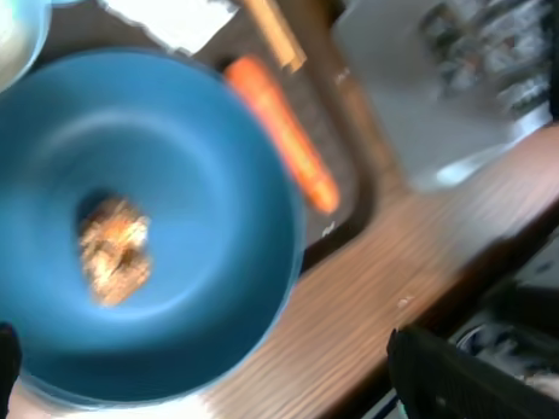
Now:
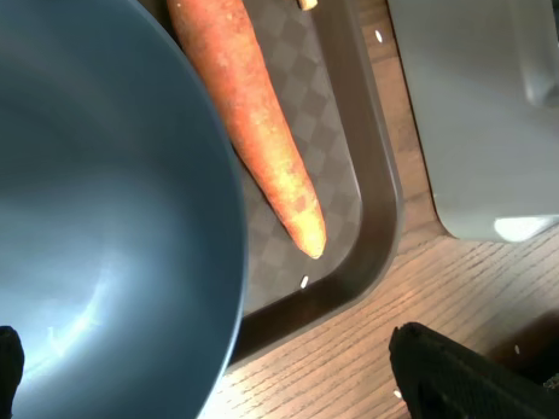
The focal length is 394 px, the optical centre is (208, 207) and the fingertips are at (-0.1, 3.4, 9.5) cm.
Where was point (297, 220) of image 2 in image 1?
[316, 189]
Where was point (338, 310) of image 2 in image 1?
[352, 243]
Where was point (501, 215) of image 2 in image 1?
[438, 166]
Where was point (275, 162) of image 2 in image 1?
[298, 156]
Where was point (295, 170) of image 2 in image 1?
[309, 158]
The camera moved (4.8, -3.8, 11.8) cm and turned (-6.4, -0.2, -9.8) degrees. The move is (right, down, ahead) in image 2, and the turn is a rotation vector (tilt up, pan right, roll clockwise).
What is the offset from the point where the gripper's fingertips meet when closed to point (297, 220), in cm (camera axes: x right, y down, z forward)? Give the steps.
Same point in image 1: (316, 189)
Lens distortion: small
Without the rotation = (316, 189) rotated by (6.4, 0.2, 9.8) degrees = (324, 164)
Parallax in y = 164 − 220 = -56 px
Pixels from centre = 164 − 207 = -43 px
Depth = (focal length × move down − pixels from centre × move ahead) ÷ parallax = (394 × (-3.8) − (-43) × 11.8) ÷ (-56) = (-1497.2 − (-507.4)) ÷ (-56) = -989.8 ÷ (-56) = 17.7 cm
Right of the camera = (x − centre x) × depth ÷ focal length = (297 − 208) × 17.7 ÷ 394 = 4.0 cm
Down from the camera = (y − centre y) × depth ÷ focal length = (220 − 207) × 17.7 ÷ 394 = 0.6 cm
Offset = (right, down, depth) − fingertips = (4.0, 0.6, 17.7) − (-0.1, 3.4, 9.5) = (4.1, -2.8, 8.2) cm
Between the fingers? no
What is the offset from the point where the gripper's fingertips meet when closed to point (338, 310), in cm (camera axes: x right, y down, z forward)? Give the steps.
Same point in image 1: (352, 243)
Lens distortion: small
Without the rotation = (352, 243) rotated by (6.4, 0.2, 9.8) degrees = (348, 223)
Parallax in y = 223 − 310 = -87 px
Pixels from centre = 223 − 207 = 16 px
Depth = (focal length × move down − pixels from centre × move ahead) ÷ parallax = (394 × (-3.8) − 16 × 11.8) ÷ (-87) = (-1497.2 − 188.8) ÷ (-87) = -1686 ÷ (-87) = 19.4 cm
Right of the camera ≈ 6.5 cm
Down from the camera ≈ 5.2 cm
Offset = (right, down, depth) − fingertips = (6.5, 5.2, 19.4) − (-0.1, 3.4, 9.5) = (6.6, 1.8, 9.9) cm
Between the fingers? no
